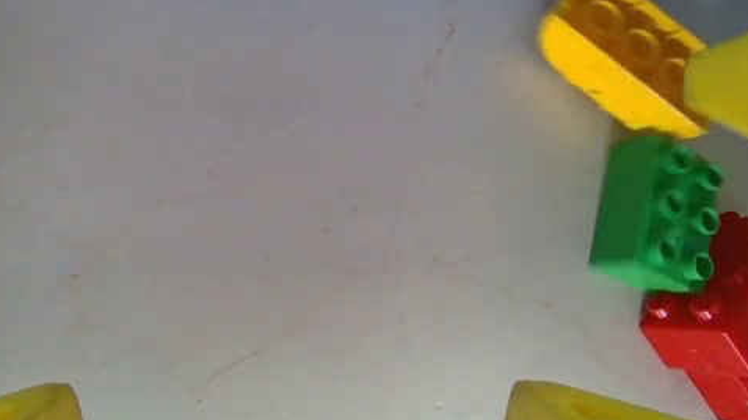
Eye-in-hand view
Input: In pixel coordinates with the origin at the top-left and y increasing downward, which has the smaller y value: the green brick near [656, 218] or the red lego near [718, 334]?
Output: the green brick
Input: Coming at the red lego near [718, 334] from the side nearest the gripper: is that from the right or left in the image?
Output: left
